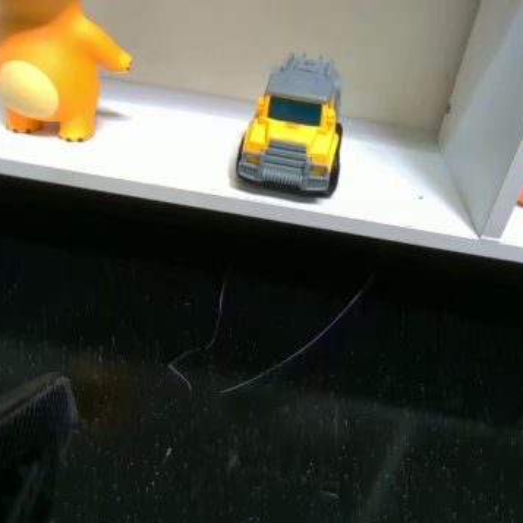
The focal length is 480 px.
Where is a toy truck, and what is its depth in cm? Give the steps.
Location: (290, 123)
Edges: (255, 113), (339, 132)
Span in the image = √((339 − 255)² + (132 − 113)²) = 86 px
Physical span ≈ 5.3 cm
Depth = focal length × physical span / span in the image = 480 × 5.3 / 86 = 29.6 cm
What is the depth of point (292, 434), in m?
0.271
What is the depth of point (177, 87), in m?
0.454
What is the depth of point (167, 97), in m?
0.433
